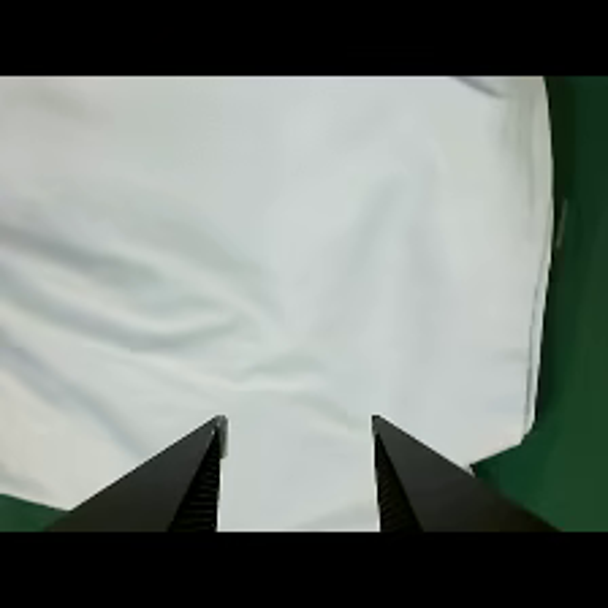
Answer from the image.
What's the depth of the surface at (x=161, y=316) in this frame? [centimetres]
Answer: 34.1 cm.
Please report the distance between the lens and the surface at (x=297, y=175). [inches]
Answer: 11.5 in.
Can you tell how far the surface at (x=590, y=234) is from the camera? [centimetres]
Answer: 26.7 cm.
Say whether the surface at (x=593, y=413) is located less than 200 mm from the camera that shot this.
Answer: Nope.
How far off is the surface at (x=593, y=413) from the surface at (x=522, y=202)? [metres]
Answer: 0.107 m.
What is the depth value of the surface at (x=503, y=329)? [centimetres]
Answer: 29.0 cm.
